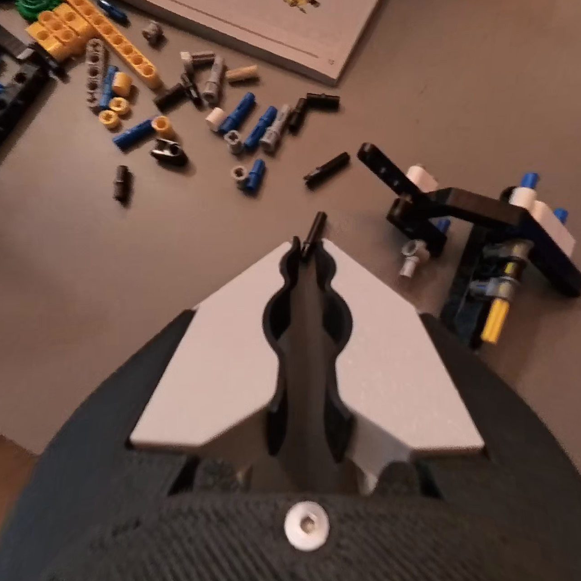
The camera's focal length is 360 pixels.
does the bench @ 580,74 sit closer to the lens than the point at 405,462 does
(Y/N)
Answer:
N.
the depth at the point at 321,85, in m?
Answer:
0.175 meters.
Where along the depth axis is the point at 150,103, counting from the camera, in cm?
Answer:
17.7 centimeters.
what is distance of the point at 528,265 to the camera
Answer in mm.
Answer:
151 millimeters.
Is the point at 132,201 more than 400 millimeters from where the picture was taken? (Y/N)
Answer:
N.
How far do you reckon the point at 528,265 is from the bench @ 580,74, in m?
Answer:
0.107 meters.
